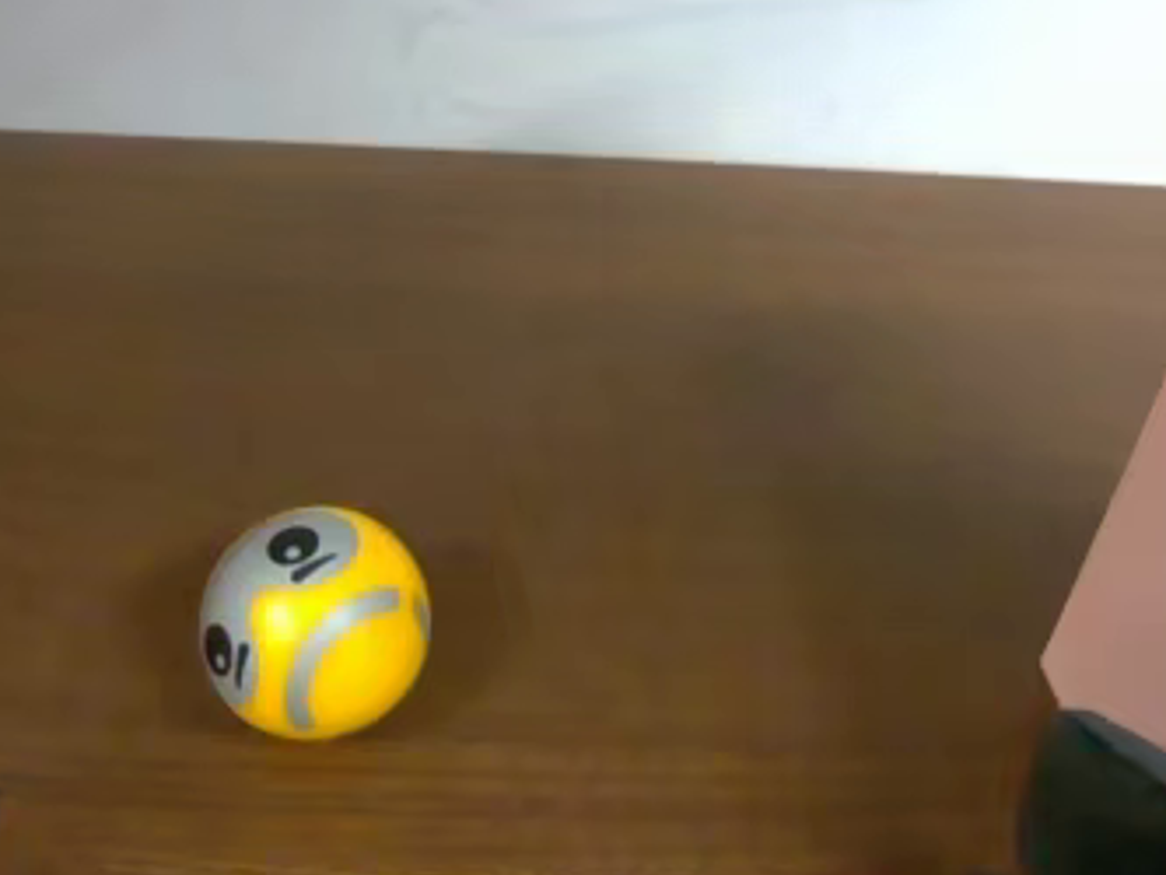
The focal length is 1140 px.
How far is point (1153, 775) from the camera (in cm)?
7.9
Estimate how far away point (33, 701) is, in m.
0.306
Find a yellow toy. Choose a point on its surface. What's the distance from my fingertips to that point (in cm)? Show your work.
Where the fingertips would meet: pixel (485, 779), depth ≈ 9.5 cm
Yellow toy: pixel (316, 600), depth ≈ 27.4 cm
Forward = object depth - fingertip depth = 27.4 - 9.5 = 17.9 cm
Right of the fingertips ≈ -4.2 cm
Down from the fingertips ≈ 2.0 cm
Distance = √(forward² + right² + down²) = √(17.9² + (-4.2)² + 2.0²) = 18.5 cm
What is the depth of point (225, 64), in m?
0.604
